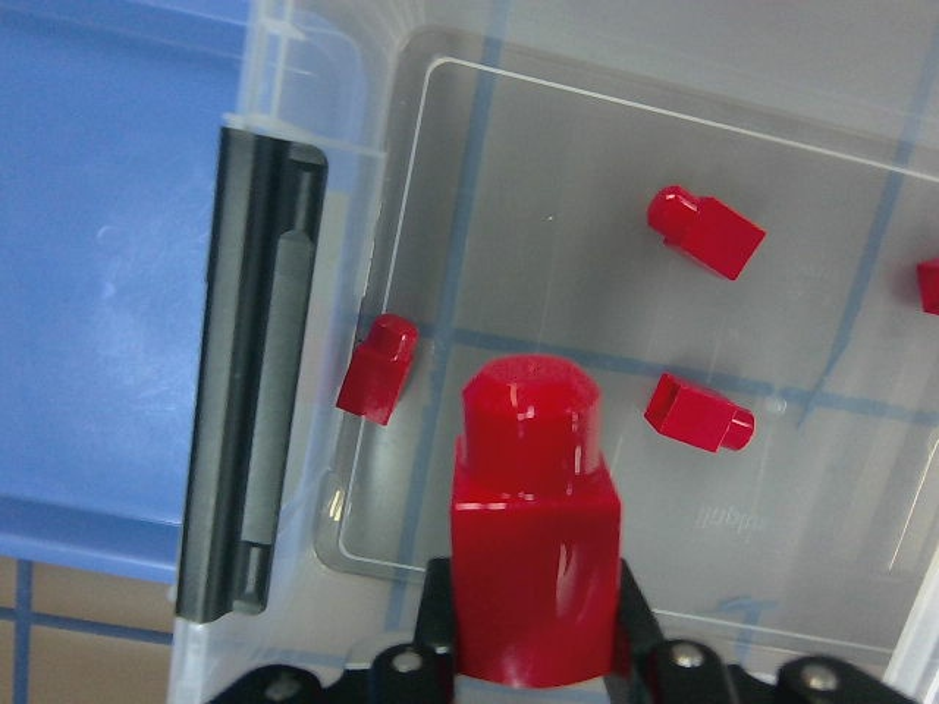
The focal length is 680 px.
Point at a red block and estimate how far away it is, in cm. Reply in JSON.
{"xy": [536, 502], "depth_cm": 13.3}
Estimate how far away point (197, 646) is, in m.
0.206
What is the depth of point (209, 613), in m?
0.199
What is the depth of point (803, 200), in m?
0.367
